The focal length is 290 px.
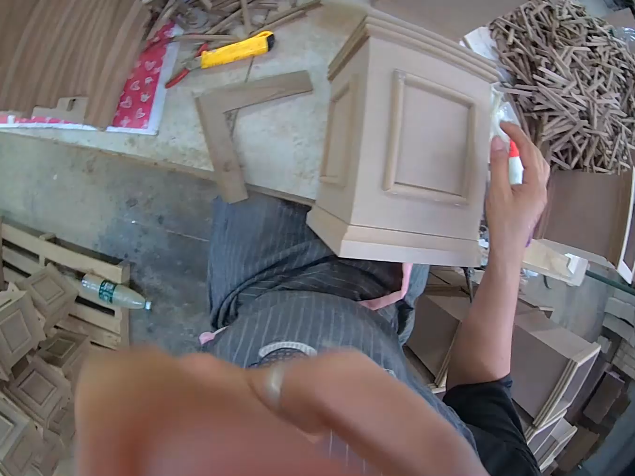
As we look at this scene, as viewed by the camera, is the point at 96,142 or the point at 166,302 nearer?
the point at 96,142

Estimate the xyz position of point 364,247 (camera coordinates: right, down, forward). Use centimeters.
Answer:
(5.0, 1.1, 31.3)

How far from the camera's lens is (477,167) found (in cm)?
32.9

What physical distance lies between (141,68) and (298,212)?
1.276 feet

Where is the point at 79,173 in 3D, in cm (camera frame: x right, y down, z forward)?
(-98.8, -26.1, 89.3)

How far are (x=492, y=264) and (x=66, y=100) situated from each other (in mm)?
580

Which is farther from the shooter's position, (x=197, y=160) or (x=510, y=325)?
(x=197, y=160)

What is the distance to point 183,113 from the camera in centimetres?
41.5

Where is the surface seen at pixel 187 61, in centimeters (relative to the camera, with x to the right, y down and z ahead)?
(-21.2, -29.8, 38.9)

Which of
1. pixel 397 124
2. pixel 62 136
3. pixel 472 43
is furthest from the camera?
pixel 472 43

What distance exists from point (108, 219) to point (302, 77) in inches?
40.52

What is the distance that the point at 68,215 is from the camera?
925 mm

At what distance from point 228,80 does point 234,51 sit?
0.178ft

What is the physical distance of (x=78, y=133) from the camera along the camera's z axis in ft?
1.204

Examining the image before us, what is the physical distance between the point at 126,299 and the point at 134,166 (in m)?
0.545

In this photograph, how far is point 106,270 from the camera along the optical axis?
3.064ft

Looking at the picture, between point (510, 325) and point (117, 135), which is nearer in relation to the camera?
point (510, 325)

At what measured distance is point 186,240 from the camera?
110.1 cm

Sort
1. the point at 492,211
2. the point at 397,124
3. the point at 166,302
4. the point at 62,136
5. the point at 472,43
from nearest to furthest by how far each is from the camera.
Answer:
the point at 492,211, the point at 397,124, the point at 62,136, the point at 472,43, the point at 166,302

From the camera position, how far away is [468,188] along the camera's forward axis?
1.091ft

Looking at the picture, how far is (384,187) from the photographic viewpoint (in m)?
0.307

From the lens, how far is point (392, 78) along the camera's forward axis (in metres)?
0.285

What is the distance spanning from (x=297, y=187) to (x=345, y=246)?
0.209m
